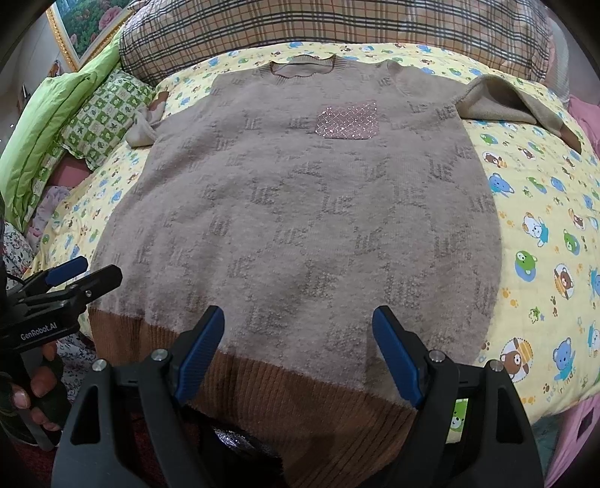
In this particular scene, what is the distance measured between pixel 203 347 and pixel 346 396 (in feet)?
0.268

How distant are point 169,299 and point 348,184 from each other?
0.160m

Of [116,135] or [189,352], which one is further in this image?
[116,135]

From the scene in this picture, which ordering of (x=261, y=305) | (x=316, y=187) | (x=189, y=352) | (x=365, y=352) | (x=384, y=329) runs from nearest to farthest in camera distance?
1. (x=189, y=352)
2. (x=384, y=329)
3. (x=365, y=352)
4. (x=261, y=305)
5. (x=316, y=187)

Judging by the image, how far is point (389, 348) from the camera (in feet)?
0.290

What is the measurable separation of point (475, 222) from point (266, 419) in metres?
0.187

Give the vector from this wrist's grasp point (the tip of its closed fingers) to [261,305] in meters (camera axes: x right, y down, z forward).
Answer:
(-0.024, -0.003, 0.009)

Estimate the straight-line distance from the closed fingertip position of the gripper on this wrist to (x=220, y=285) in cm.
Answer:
6.1

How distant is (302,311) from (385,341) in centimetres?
5.7

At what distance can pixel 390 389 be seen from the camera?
10.3 cm

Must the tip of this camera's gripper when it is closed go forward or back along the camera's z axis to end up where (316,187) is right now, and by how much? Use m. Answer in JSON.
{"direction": "forward", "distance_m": 0.046}

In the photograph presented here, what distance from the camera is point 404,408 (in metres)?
0.095

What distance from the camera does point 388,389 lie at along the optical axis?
103 millimetres

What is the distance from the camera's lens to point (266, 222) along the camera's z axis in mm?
170

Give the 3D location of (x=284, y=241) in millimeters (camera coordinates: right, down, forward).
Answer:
(-10, -6, 158)

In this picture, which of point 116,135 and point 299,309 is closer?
point 299,309

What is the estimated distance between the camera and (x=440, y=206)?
0.141m

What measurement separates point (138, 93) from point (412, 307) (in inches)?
30.27

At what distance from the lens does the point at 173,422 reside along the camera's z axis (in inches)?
1.68

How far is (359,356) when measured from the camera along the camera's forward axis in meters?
0.116

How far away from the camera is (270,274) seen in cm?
14.6

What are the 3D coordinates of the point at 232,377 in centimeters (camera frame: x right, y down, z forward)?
(-4.0, 7.8, 12.3)

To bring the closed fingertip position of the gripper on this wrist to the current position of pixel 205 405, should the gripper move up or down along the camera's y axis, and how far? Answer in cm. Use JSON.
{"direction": "down", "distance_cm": 6.4}

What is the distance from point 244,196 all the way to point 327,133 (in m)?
0.103

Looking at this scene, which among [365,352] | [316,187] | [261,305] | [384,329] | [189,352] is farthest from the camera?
[316,187]

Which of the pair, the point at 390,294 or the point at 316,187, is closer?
the point at 390,294

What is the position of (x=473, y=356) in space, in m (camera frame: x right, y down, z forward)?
(0.099, 0.060, 0.094)
